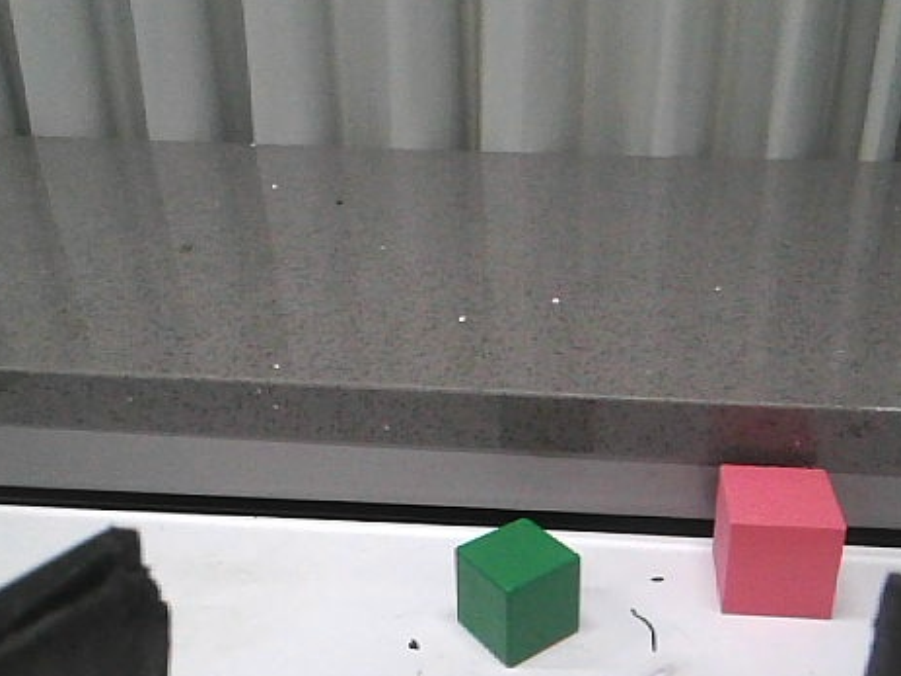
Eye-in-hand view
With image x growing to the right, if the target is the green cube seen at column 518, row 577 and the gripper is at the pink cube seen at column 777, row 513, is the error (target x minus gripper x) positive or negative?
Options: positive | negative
negative
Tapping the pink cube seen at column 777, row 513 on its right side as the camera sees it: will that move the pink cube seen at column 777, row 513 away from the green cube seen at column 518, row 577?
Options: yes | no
no
